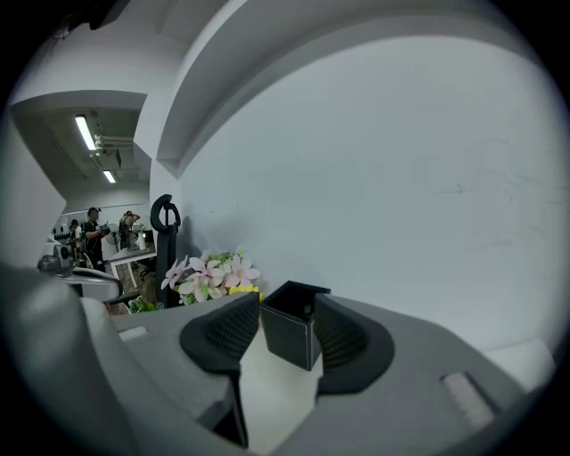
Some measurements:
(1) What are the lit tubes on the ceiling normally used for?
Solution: Lighting the room
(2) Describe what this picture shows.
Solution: A gripper's two black fingers are around a dark, open-topped square container in front of a pale wall, with pink and white flowers to the left and people in a room in the background.
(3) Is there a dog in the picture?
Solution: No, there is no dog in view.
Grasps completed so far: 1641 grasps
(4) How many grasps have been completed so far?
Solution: 1641 grasps
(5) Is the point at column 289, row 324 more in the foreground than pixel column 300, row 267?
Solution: yes
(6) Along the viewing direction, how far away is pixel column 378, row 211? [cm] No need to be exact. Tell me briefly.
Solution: 16 cm or so.
